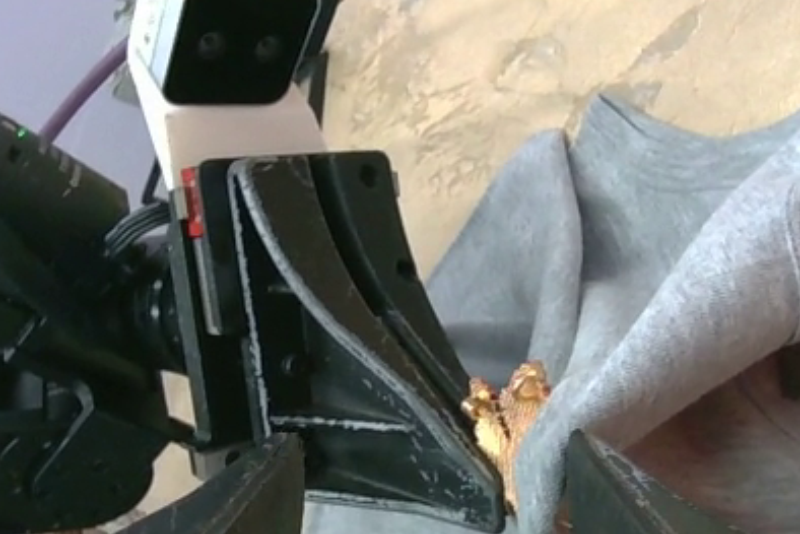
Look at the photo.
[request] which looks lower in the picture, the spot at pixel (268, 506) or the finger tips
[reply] the spot at pixel (268, 506)
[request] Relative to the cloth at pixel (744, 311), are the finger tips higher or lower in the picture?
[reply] lower
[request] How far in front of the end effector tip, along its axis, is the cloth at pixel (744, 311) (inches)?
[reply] 1.3
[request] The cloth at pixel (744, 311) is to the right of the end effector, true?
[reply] yes
